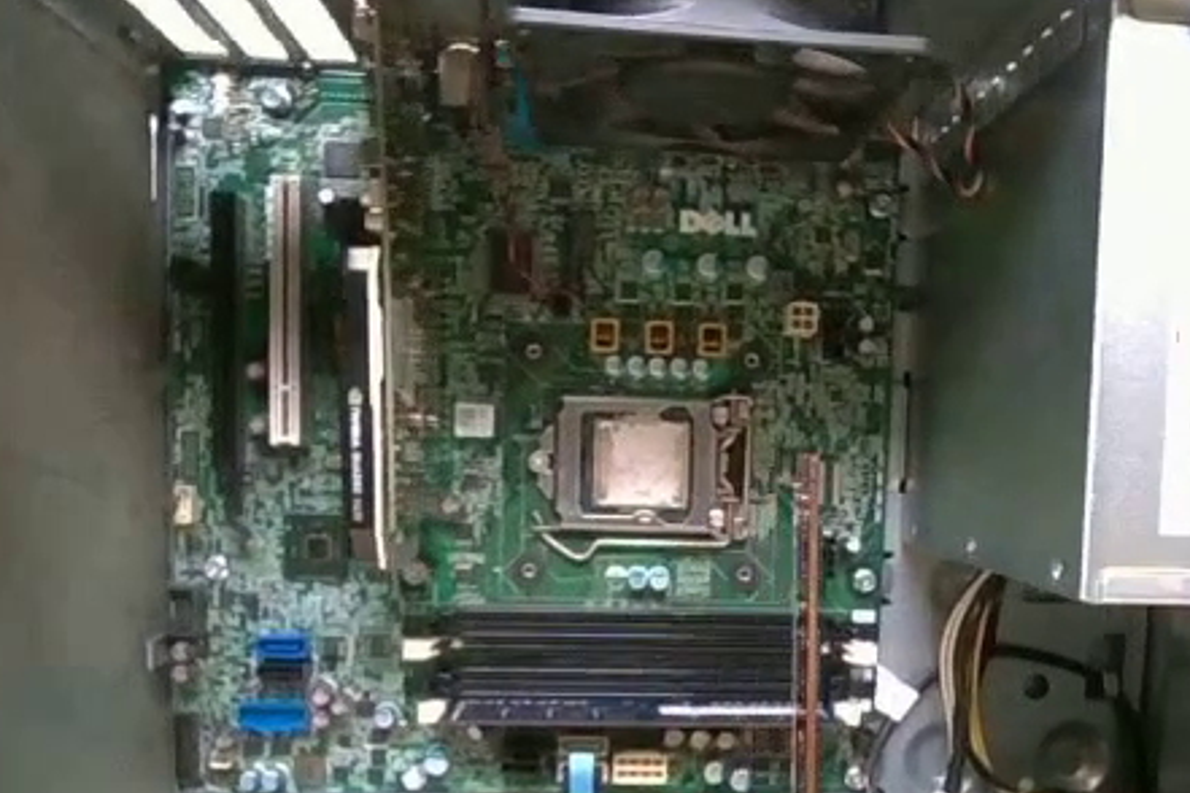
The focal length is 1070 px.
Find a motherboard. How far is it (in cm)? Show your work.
Position in the image: (503, 387)
Opposite edges: (171, 424), (889, 442)
Apparent size = √((889 - 171)² + (442 - 424)²) = 718 px
Physical size ≈ 24.6 cm
Depth = focal length × physical size / apparent size = 1070 × 24.6 / 718 = 36.7 cm
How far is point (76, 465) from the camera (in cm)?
30.2
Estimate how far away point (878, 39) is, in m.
0.227
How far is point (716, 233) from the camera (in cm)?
36.8
